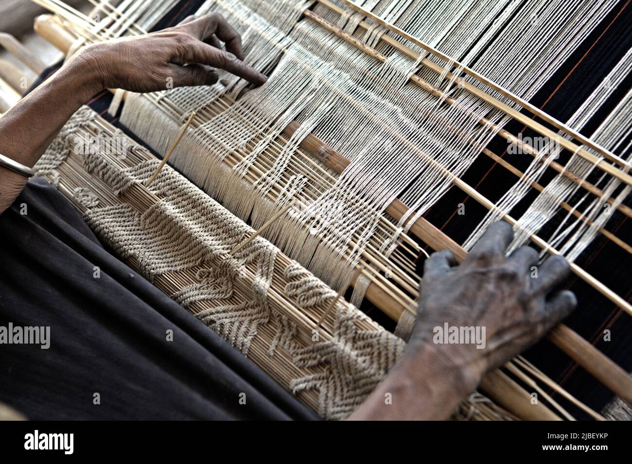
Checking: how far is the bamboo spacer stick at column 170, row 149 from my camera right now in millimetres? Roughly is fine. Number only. 700
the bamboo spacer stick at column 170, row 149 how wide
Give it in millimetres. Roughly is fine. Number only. 4
